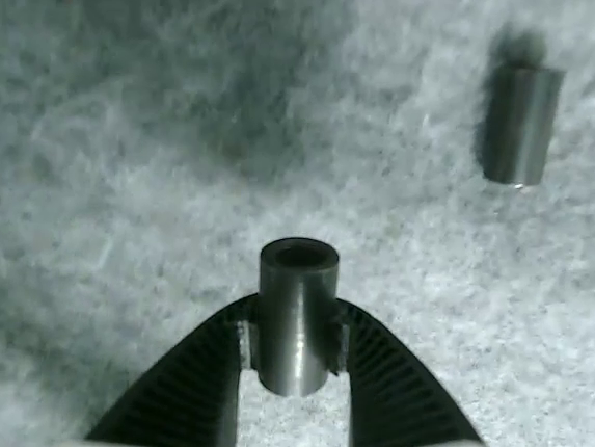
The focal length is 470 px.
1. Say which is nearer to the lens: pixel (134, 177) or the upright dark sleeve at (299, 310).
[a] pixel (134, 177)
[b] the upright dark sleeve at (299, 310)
[b] the upright dark sleeve at (299, 310)
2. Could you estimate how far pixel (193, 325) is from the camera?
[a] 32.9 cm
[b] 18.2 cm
[b] 18.2 cm
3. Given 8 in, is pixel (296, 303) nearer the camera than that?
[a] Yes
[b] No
[a] Yes
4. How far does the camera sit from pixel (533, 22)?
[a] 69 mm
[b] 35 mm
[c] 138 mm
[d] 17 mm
[c] 138 mm
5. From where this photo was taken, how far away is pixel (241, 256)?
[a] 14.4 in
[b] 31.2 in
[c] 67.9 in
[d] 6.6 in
[d] 6.6 in
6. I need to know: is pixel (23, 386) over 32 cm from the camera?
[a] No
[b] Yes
[a] No
